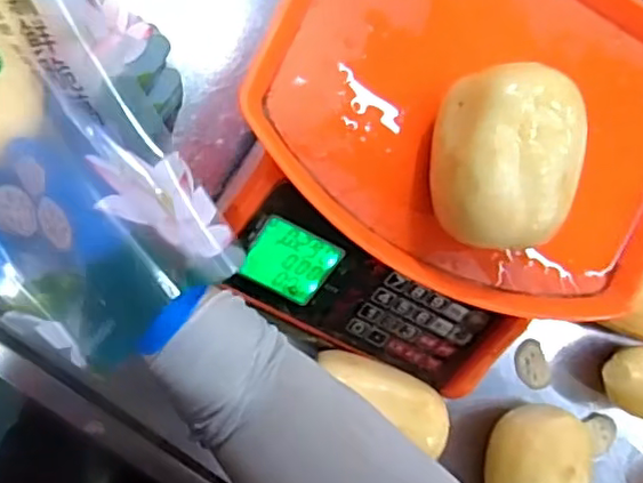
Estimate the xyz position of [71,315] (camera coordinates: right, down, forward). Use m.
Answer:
(-0.147, 0.043, 0.382)

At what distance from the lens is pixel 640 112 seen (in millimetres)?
510

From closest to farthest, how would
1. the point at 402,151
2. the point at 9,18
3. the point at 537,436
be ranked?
1. the point at 9,18
2. the point at 402,151
3. the point at 537,436

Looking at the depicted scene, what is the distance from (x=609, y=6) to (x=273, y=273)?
27.6 cm

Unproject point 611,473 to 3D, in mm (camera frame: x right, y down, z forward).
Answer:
(243, 202, 639)

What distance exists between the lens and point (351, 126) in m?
0.427

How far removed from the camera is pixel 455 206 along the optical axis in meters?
0.402

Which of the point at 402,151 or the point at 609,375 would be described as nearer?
the point at 402,151

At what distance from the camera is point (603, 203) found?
498 millimetres

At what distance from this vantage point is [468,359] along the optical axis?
0.521 metres

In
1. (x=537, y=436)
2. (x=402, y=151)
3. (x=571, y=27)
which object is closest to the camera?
(x=402, y=151)

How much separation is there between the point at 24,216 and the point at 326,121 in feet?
0.604

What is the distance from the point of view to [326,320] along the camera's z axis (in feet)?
1.656

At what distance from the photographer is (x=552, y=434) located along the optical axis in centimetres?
55.1

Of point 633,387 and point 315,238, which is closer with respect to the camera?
point 315,238

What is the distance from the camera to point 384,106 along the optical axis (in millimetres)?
435

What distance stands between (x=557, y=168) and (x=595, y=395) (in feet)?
0.923

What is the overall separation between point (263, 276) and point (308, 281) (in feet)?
0.106

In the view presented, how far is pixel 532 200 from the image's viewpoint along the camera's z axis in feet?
1.313

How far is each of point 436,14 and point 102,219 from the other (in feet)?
0.813

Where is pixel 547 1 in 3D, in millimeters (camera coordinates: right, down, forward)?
(138, -152, 481)

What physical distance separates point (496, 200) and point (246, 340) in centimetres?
15.4

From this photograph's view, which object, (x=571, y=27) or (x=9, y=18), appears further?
(x=571, y=27)
